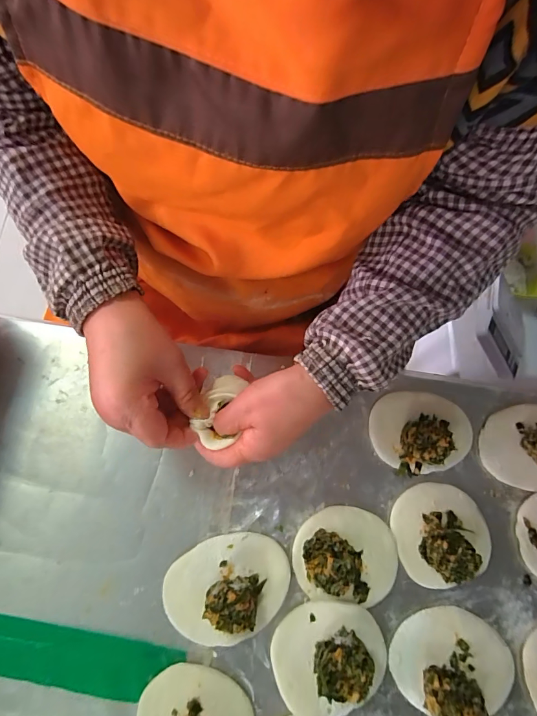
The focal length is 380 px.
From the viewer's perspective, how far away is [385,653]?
1.077 ft

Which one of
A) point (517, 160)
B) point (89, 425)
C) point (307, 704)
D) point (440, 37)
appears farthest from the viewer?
point (89, 425)

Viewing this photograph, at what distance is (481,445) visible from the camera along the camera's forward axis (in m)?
0.376

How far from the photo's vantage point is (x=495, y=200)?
26.3cm

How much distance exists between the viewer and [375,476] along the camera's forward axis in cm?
37.1

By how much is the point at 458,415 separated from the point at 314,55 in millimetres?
336

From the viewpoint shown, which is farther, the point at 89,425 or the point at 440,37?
the point at 89,425

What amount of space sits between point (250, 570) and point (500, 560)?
0.228 metres

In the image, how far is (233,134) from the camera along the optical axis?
0.190 metres

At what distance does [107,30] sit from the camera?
0.168 metres

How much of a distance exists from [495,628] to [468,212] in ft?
1.153

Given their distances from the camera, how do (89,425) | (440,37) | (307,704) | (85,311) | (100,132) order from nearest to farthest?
1. (440,37)
2. (100,132)
3. (85,311)
4. (307,704)
5. (89,425)

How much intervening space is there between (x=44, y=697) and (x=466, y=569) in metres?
0.368

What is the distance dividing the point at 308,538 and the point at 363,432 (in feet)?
0.369

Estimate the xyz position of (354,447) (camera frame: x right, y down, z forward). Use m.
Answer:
(0.084, 0.088, 0.373)

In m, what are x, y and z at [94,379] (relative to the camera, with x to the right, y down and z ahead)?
(-0.129, 0.016, 0.282)

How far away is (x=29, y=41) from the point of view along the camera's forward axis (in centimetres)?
18.8

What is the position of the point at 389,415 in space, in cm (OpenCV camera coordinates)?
(12.1, 5.8, 38.2)

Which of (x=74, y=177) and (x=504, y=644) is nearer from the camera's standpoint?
(x=74, y=177)

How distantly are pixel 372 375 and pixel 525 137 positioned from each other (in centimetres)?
16.6

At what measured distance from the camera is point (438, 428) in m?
0.353

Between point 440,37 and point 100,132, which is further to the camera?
point 100,132

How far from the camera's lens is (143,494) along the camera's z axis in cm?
36.0
